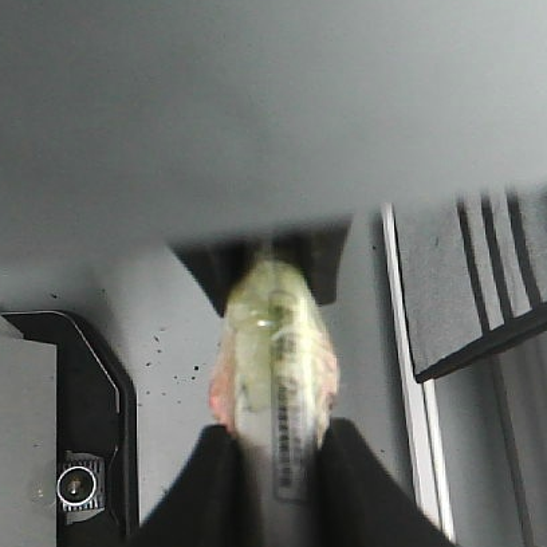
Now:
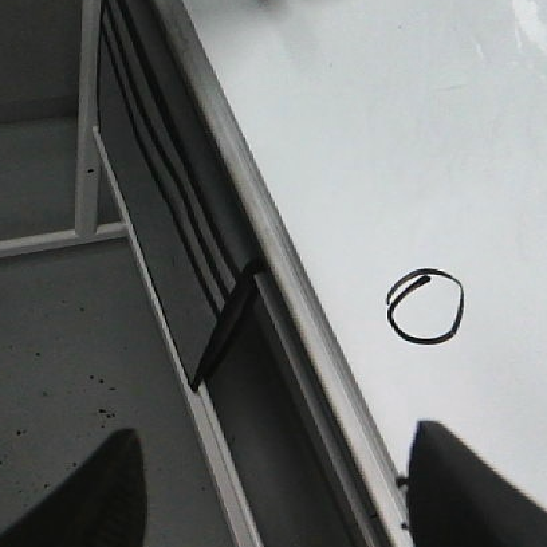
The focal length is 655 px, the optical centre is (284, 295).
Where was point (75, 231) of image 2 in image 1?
hidden
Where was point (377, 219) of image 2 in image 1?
out of view
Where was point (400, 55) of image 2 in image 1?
out of view
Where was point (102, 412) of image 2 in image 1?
hidden
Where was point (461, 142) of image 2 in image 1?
out of view
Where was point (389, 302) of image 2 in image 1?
out of view
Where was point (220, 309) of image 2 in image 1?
[492, 328]
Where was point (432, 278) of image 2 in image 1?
out of view
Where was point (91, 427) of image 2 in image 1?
hidden
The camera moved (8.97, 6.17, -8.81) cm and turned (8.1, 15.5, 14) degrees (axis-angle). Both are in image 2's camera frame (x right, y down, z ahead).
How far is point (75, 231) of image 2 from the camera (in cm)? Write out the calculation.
In image 1: hidden, so can't triangulate
Depth ~ 121.0 cm
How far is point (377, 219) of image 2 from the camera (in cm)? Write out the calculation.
In image 1: out of view, so can't triangulate
Depth ~ 37.0 cm
